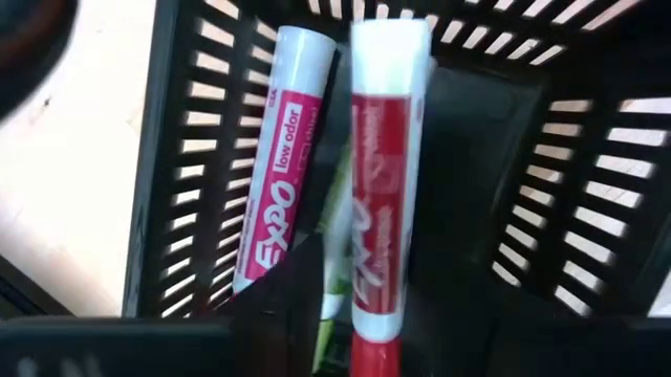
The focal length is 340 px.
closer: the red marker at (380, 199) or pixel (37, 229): the red marker at (380, 199)
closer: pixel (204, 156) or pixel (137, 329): pixel (137, 329)
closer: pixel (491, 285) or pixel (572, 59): pixel (491, 285)
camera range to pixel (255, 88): 10.2 centimeters
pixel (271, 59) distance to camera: 10.6 centimeters
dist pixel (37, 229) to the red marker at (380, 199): 15.3 centimeters
